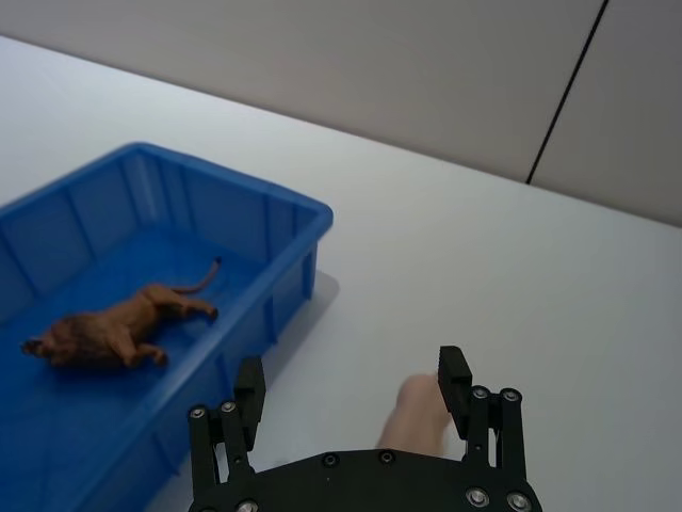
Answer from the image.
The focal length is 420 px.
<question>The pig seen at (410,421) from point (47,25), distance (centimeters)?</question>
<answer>79.5 centimeters</answer>
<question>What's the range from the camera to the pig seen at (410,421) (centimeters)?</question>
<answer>19.2 centimeters</answer>
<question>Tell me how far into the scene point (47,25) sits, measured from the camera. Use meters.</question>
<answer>0.647 meters</answer>
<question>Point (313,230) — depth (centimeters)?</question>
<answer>26.1 centimeters</answer>
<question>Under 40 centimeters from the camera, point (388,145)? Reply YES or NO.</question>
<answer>NO</answer>
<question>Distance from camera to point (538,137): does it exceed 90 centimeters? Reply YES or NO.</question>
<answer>NO</answer>
